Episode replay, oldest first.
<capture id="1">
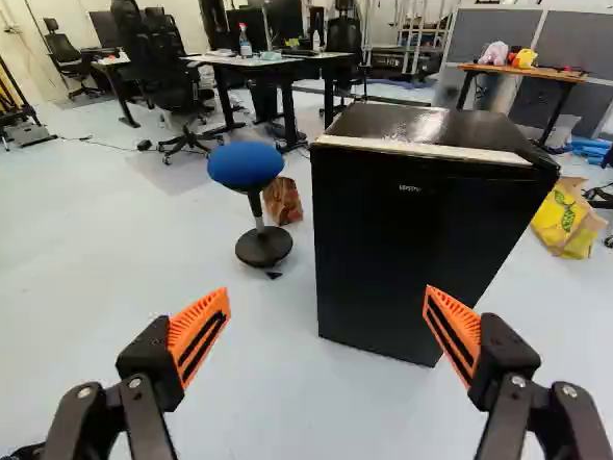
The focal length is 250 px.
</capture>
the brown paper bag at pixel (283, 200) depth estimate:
1.5 m
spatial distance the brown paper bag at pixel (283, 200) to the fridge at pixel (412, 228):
1.0 m
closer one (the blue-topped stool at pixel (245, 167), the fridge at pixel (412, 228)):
the fridge
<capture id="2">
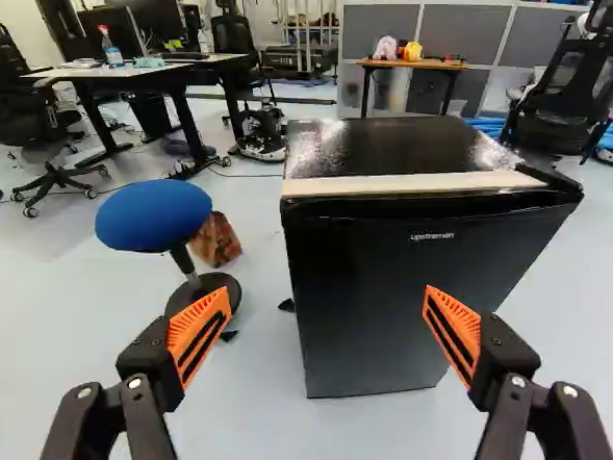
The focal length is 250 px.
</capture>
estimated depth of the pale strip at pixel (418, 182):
0.4 m
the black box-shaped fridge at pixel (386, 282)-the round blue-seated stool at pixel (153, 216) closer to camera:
the black box-shaped fridge
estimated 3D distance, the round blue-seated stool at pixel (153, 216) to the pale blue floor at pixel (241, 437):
0.7 m
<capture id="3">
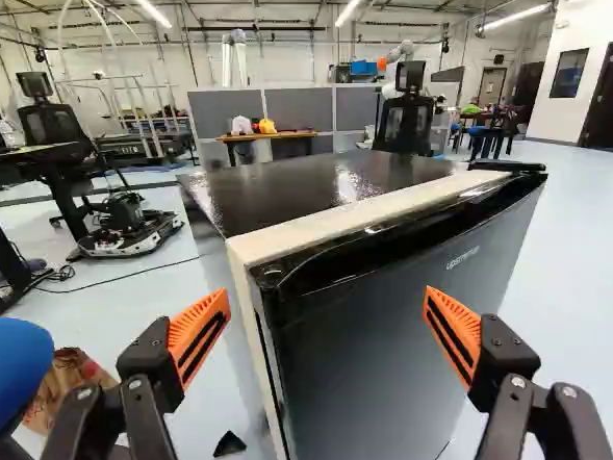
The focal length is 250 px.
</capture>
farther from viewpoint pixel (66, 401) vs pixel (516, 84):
pixel (516, 84)
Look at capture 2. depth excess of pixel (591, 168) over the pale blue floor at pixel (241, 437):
1.3 m
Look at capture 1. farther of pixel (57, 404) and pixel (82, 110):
pixel (82, 110)
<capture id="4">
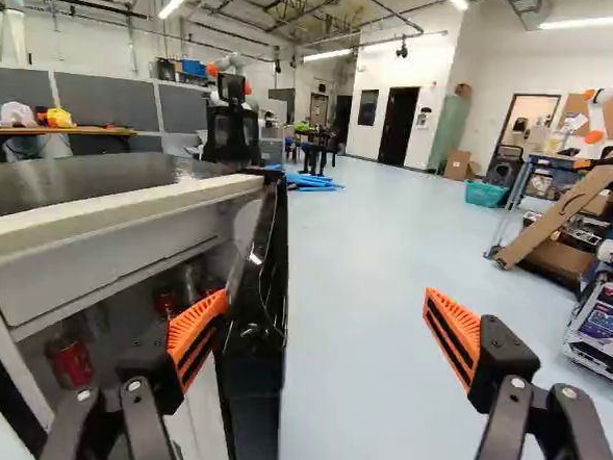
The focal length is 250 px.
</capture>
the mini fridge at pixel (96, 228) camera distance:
0.3 m
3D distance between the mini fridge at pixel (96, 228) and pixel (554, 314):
2.2 m
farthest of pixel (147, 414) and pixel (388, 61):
pixel (388, 61)
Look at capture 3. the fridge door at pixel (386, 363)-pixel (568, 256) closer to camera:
the fridge door at pixel (386, 363)
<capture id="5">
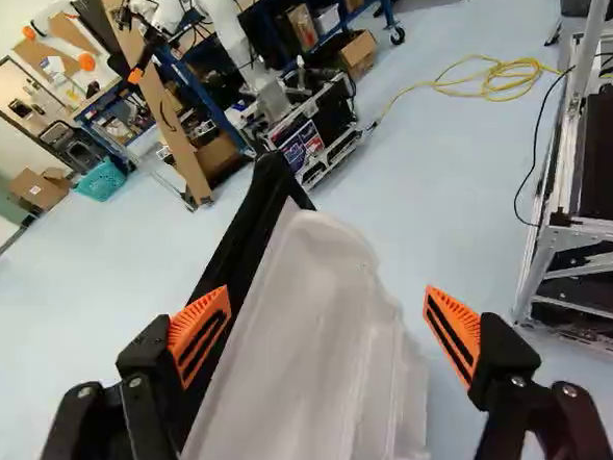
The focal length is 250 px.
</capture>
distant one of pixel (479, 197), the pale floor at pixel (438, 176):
the pale floor at pixel (438, 176)
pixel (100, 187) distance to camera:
3.5 m
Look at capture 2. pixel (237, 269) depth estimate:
1.3 m
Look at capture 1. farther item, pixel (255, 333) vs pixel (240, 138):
pixel (240, 138)
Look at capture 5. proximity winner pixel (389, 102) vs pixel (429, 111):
pixel (429, 111)
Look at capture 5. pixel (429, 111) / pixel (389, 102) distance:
0.4 m
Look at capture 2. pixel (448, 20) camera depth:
2.4 m
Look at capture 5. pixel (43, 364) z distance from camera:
1.8 m
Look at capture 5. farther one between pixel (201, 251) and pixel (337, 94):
pixel (201, 251)
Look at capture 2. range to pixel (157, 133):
3.1 m
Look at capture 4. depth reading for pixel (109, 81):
2.5 m
